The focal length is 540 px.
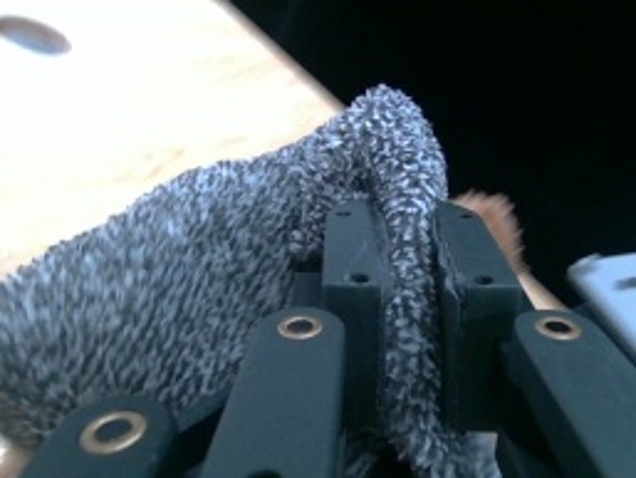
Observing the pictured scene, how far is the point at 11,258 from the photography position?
266mm

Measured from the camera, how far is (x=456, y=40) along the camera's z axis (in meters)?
1.191

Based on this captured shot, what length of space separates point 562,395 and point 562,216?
112.7 cm

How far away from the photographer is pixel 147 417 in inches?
2.50

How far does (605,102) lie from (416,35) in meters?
0.466

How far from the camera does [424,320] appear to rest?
0.300 feet

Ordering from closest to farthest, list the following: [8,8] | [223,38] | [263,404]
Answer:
[263,404] < [8,8] < [223,38]

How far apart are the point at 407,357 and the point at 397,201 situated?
1.29 inches

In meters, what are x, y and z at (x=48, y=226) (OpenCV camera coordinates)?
(-0.138, -0.006, 0.289)

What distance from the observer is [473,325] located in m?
0.081

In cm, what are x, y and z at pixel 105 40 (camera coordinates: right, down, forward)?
(-16.6, -15.6, 44.2)

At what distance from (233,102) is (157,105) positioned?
0.247ft

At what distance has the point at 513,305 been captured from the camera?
8.1cm

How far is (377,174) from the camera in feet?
0.385

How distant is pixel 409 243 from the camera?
9.9 cm

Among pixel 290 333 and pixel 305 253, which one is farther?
pixel 305 253

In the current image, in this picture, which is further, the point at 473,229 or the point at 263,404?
the point at 473,229

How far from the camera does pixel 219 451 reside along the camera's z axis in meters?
0.055

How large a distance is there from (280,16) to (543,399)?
5.269 ft

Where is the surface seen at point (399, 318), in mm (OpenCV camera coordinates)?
(14, 14, 92)

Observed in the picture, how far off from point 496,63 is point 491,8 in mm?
114

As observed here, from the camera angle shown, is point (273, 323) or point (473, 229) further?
point (473, 229)

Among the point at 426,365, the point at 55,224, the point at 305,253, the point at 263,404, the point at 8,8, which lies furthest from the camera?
the point at 8,8
